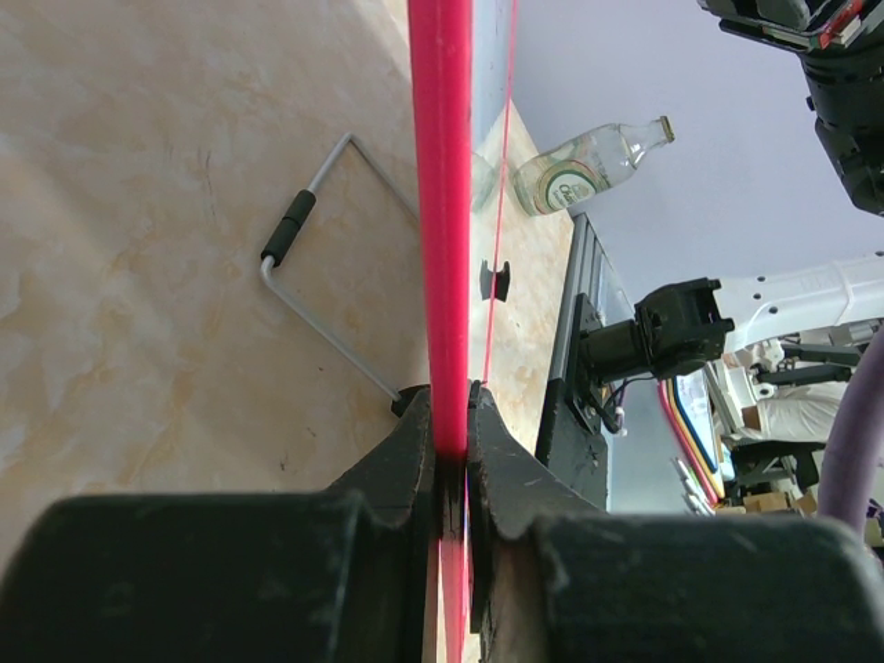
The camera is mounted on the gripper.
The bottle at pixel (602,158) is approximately 6.3 cm in width.
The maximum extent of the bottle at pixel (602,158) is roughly 17.1 cm.
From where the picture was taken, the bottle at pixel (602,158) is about 55.6 cm away.
